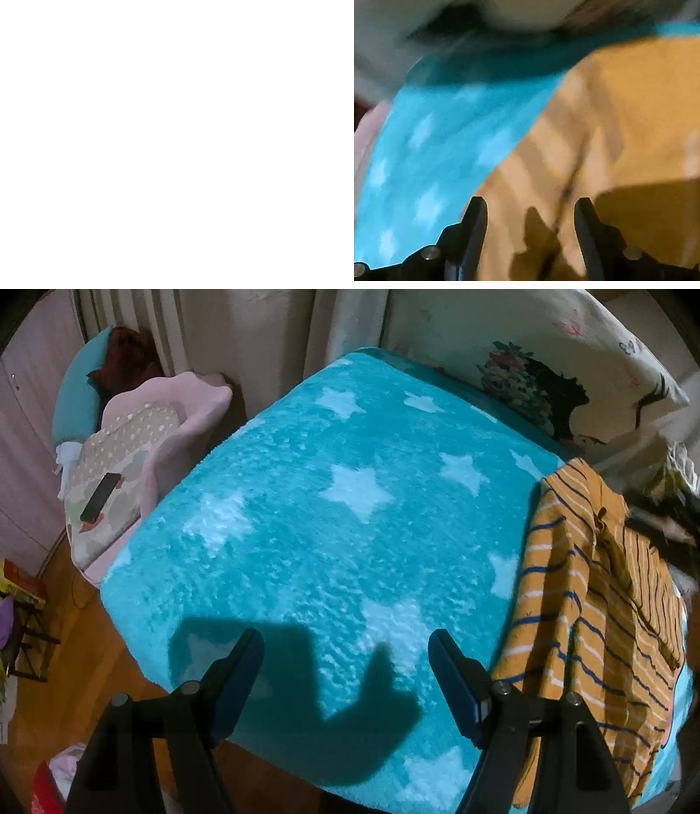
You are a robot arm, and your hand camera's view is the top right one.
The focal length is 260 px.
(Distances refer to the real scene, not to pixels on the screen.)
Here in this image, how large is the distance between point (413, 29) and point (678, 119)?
0.213 meters

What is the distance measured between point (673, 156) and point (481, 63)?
23.7 cm

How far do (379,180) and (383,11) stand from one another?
26.4 cm

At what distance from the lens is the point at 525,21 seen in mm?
171

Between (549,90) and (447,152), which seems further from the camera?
(447,152)

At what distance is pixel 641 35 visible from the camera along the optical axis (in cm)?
19.2

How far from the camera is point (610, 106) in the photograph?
0.553 ft

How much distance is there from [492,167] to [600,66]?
0.130 metres

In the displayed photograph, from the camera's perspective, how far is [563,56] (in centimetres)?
23.1

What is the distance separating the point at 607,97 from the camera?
17.1 cm

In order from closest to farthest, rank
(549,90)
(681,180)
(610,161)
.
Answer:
(681,180) → (610,161) → (549,90)

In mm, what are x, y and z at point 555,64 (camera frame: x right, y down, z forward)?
(26, -71, 234)

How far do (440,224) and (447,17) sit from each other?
0.653ft

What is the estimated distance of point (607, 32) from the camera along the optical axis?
0.202 m

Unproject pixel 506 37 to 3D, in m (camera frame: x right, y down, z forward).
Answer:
(-0.017, -0.084, 0.201)

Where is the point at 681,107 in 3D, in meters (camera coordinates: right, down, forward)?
(0.100, -0.021, 0.146)

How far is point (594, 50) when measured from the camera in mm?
214

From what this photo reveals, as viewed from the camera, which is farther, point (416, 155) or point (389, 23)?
point (416, 155)

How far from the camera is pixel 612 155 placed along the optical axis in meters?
0.157

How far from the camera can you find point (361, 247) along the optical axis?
1.060 ft

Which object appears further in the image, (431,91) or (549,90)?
(431,91)

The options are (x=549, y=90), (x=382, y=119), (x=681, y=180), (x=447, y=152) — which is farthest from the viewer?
(x=382, y=119)

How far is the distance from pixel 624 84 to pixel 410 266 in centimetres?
16.6
